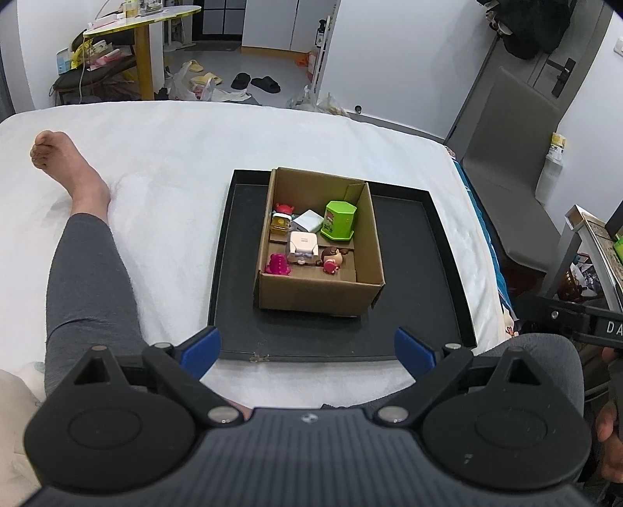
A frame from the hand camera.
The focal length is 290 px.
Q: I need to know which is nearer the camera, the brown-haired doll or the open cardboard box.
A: Closer: the open cardboard box
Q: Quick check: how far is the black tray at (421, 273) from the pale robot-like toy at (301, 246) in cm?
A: Approximately 22.0cm.
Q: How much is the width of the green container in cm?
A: The green container: about 4.7cm.
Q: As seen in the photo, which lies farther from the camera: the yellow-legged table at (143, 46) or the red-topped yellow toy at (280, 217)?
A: The yellow-legged table, it's more distant.
